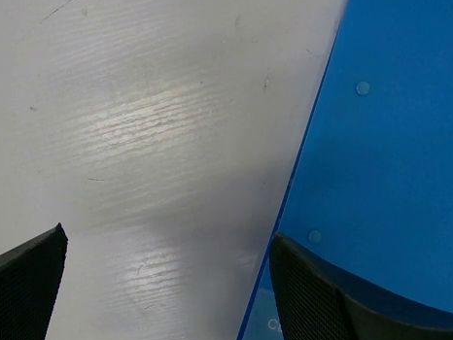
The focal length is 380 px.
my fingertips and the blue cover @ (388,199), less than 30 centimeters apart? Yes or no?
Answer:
yes
